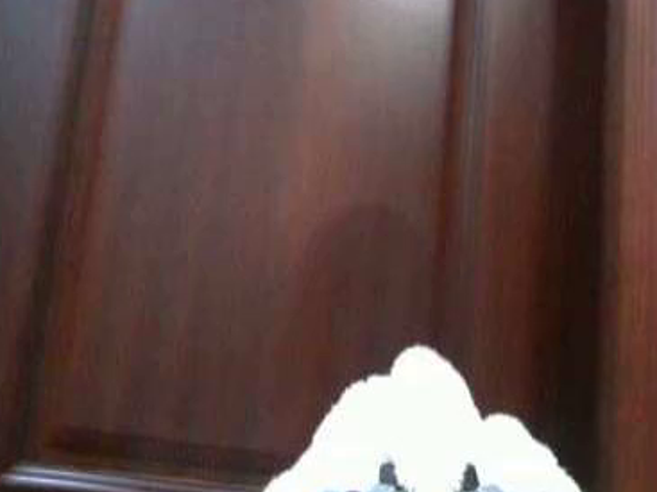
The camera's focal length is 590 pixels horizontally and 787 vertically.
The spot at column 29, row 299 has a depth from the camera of 534 mm.
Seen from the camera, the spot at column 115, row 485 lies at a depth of 525 mm.
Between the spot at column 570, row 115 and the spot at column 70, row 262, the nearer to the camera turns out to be the spot at column 70, row 262.
